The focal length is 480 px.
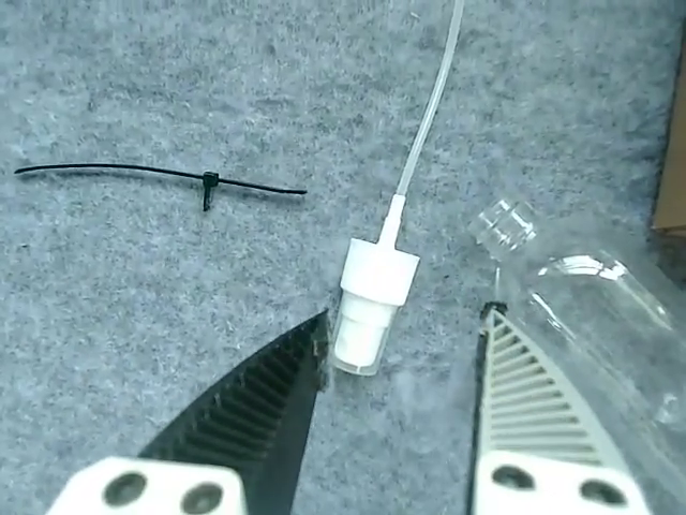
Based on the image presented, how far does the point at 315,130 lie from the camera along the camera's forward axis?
6.66 inches

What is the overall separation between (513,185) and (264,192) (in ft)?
0.281

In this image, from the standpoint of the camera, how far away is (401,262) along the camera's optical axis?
150 mm

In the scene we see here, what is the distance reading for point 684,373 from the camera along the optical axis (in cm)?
15.7

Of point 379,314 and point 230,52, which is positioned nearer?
point 379,314

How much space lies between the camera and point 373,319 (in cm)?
15.1

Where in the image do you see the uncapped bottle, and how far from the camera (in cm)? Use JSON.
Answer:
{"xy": [600, 311], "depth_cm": 16.0}

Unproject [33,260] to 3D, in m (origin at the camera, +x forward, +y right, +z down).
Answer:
(0.180, -0.115, 0.001)

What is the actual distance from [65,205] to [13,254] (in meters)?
0.028

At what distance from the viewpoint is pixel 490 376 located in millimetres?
104

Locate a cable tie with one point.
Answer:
(210, 179)

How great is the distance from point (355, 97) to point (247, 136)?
0.041m

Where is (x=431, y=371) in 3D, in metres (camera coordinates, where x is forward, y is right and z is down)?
(0.166, 0.030, 0.039)

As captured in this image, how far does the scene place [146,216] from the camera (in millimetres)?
175

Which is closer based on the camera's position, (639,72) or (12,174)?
(639,72)

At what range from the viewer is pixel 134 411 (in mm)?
176

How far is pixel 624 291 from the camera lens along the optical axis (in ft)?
0.523

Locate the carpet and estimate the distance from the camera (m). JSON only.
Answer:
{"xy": [130, 75], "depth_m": 0.176}

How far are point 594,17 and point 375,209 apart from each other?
3.77 inches

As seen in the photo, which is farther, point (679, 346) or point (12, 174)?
point (12, 174)
